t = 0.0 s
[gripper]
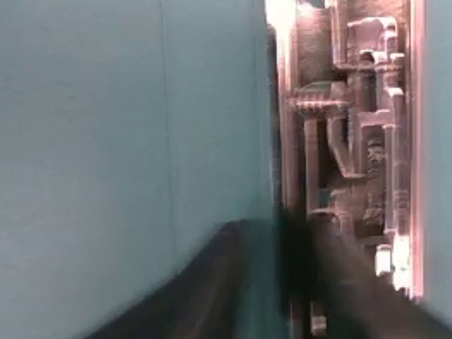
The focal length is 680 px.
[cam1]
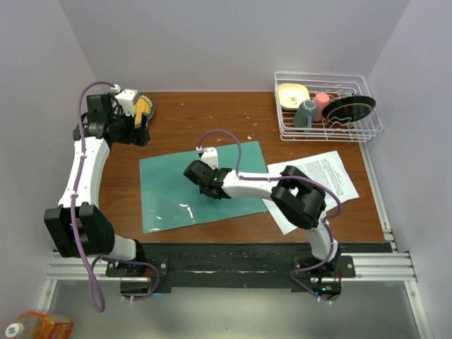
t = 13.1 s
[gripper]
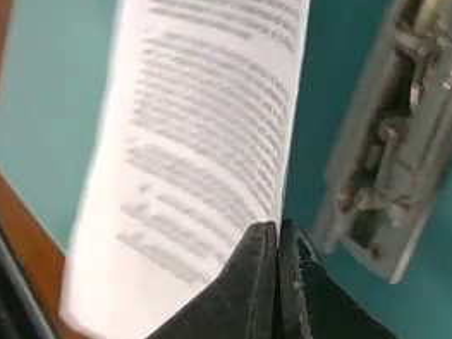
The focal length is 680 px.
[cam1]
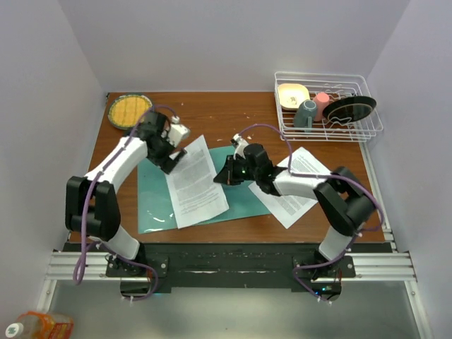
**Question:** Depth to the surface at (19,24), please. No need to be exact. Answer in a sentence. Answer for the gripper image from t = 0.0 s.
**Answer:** I'd estimate 16 cm.

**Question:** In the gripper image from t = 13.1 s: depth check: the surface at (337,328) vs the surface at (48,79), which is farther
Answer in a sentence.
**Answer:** I think the surface at (48,79).

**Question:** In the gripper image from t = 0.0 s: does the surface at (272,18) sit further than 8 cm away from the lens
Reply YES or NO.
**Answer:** YES

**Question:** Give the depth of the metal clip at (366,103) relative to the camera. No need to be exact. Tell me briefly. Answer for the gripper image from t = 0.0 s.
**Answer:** Somewhere near 14 cm.

